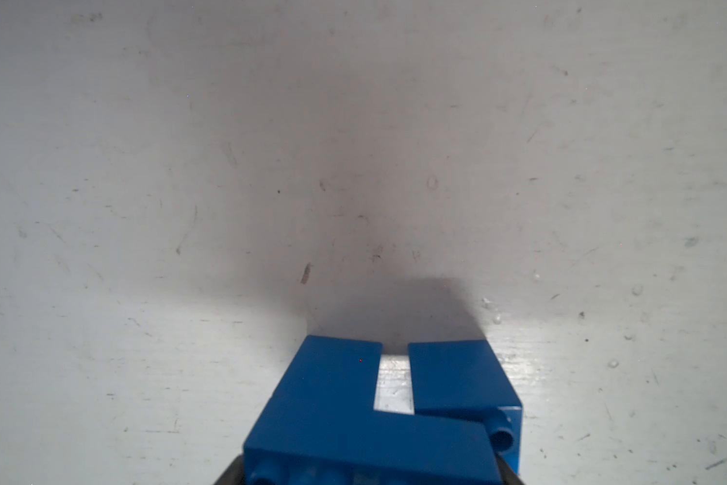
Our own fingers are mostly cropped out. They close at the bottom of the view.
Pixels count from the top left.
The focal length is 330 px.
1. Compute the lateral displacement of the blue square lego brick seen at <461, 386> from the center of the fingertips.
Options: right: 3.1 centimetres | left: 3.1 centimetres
right: 3.1 centimetres
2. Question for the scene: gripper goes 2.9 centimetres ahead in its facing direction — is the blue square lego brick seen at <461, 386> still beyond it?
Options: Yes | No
No
